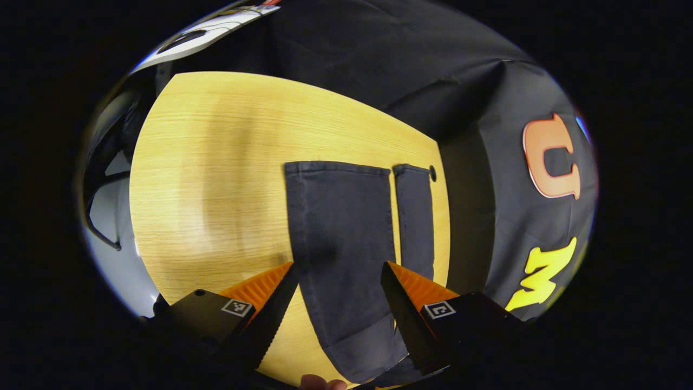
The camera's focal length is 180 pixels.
camera proximity the wooden table near x=216, y=179 vs the cuffs near x=338, y=169:
wooden table
spatial distance the wooden table near x=216, y=179 to point x=217, y=230 (millimeters):
56
deeper of point x=470, y=205 and point x=217, y=230:
point x=470, y=205
point x=428, y=86 distance from the cuffs near x=338, y=169 (millimeters):
713
